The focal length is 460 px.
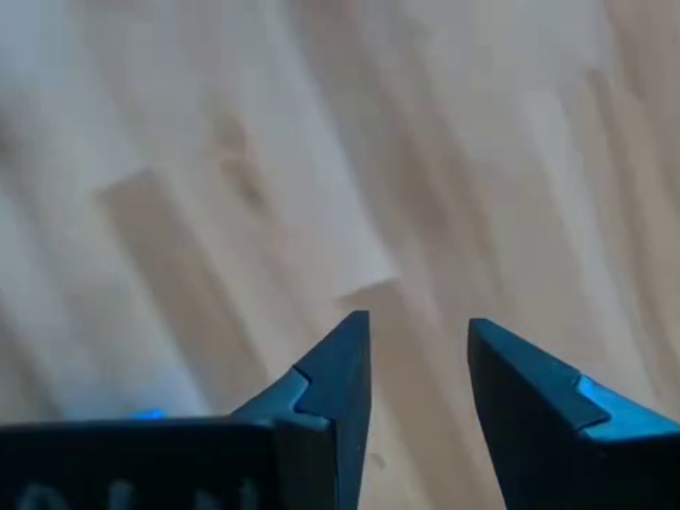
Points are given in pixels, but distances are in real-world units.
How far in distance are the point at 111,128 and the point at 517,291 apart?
0.225 metres

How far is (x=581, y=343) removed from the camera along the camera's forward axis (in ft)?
0.724

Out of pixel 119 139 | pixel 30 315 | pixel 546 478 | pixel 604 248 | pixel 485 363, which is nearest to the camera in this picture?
pixel 546 478

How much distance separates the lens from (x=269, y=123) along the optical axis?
23.3 centimetres

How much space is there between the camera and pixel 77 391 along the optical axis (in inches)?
11.39

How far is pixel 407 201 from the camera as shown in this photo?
226 mm

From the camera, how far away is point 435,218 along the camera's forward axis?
8.83 inches

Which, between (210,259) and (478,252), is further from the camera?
(210,259)

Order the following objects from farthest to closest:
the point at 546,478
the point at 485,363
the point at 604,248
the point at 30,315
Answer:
the point at 30,315 → the point at 604,248 → the point at 485,363 → the point at 546,478

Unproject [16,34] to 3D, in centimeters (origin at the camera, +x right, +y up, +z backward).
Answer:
(-16.4, 11.2, -25.1)

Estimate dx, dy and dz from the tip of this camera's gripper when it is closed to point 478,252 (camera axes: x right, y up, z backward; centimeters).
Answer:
(4.7, 2.0, -11.6)

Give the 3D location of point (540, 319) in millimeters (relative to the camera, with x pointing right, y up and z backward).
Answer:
(101, -33, -223)

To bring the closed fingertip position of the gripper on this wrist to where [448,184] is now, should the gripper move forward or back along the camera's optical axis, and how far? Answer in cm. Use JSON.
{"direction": "forward", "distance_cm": 11.2}

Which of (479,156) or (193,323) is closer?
(479,156)

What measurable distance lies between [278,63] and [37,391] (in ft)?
0.795

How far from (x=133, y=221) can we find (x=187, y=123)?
61 millimetres

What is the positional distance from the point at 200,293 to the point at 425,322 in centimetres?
12.3

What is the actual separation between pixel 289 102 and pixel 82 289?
159mm

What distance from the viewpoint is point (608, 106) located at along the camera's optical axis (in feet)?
0.648

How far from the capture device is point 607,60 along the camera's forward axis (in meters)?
0.194

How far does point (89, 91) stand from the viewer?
24.9cm

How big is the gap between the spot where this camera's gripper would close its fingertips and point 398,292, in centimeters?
12.9

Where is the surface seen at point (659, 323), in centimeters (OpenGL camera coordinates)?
(15.8, -3.4, -21.1)

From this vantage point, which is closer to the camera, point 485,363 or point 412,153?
point 485,363

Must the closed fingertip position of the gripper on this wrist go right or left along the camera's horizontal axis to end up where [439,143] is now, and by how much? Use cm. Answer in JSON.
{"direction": "right", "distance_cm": 2.6}

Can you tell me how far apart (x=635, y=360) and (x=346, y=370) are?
8.17 inches

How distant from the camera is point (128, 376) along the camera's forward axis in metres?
0.280
